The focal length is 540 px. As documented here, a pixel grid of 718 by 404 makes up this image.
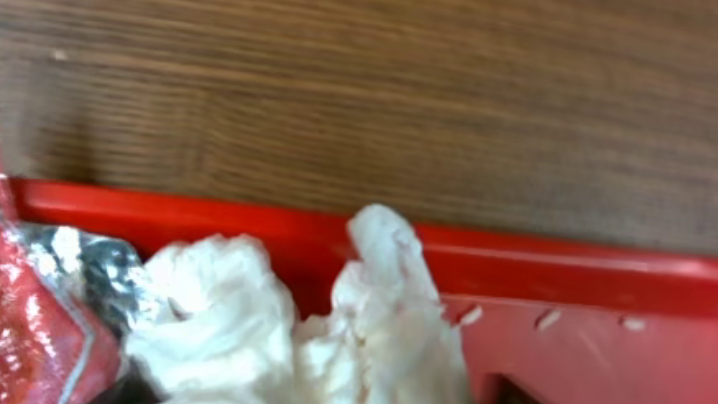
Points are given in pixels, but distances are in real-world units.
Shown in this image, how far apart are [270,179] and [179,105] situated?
0.026 m

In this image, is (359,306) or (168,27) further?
(168,27)

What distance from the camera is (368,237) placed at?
99mm

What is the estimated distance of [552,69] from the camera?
0.142 meters

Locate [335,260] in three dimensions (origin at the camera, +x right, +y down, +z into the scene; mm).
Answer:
(-5, 11, 104)

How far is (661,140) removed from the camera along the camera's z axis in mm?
151

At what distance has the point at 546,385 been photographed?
0.136 meters

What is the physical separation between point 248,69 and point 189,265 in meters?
0.053

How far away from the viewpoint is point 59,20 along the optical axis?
0.110 m

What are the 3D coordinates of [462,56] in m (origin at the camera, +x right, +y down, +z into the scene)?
(0.025, -0.036, 0.136)

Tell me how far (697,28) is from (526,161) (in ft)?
0.215

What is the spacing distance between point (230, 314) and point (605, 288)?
0.303 ft

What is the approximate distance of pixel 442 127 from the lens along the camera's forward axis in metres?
0.134

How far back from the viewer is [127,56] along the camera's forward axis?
0.114 metres

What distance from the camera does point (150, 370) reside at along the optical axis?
84mm

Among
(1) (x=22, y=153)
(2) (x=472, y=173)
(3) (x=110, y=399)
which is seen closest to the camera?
(3) (x=110, y=399)

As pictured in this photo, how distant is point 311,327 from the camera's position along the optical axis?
0.297 feet

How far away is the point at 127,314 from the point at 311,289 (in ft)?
0.126

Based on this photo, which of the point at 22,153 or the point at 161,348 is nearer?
the point at 161,348

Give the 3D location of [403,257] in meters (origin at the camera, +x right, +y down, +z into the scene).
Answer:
(0.008, 0.010, 0.101)

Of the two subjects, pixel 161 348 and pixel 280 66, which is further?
pixel 280 66

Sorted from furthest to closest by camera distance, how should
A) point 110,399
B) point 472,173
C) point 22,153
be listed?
point 472,173, point 22,153, point 110,399

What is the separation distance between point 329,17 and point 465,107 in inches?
1.58
